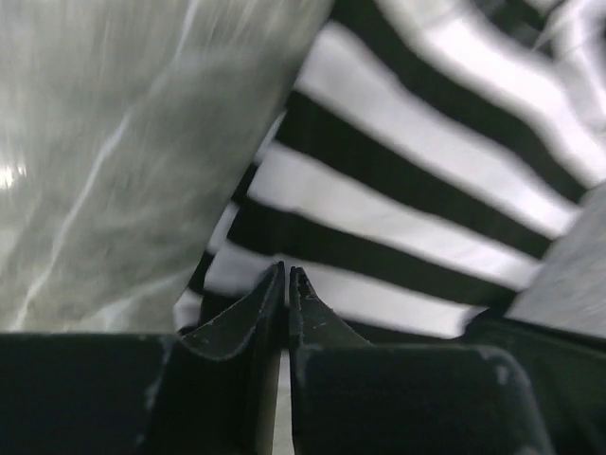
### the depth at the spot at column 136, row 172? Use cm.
12.2cm

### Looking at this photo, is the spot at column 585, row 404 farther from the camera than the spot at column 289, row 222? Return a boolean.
true

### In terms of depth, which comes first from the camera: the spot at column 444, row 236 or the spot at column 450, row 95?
the spot at column 450, row 95

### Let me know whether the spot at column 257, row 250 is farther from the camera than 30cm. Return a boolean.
false

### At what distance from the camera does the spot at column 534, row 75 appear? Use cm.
15.9cm

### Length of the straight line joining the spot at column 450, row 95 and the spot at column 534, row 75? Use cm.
4.5cm

